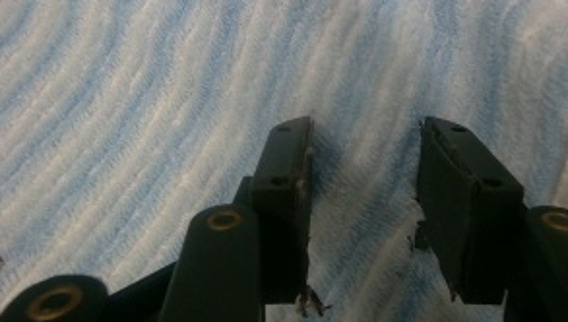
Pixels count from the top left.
- Which is closer: the point at 235,28, the point at 37,255?
1: the point at 235,28
2: the point at 37,255
- 2
- Which is closer: the striped towel near 206,30, the point at 470,127?
1: the striped towel near 206,30
2: the point at 470,127
- 2
- Guess how far the point at 74,175 is from the lens.
1: 12.0 centimetres
2: 5.9 centimetres
- 1
- Say the depth of the point at 338,51.
1: 12.4 centimetres
2: 7.7 centimetres
- 1
- The point at 121,49 is how far from the camera?
1: 6.1 centimetres
2: 14.0 centimetres
3: 9.2 centimetres
4: 4.0 centimetres
- 2
- the depth at the point at 355,86?
1: 23.7 centimetres
2: 11.8 centimetres
3: 5.9 centimetres
4: 47.6 centimetres
- 2
- Can you measure the striped towel near 206,30 to the point at 355,86?
1: 8.9 centimetres
2: 1.8 centimetres
3: 3.1 centimetres
4: 5.3 centimetres
- 4
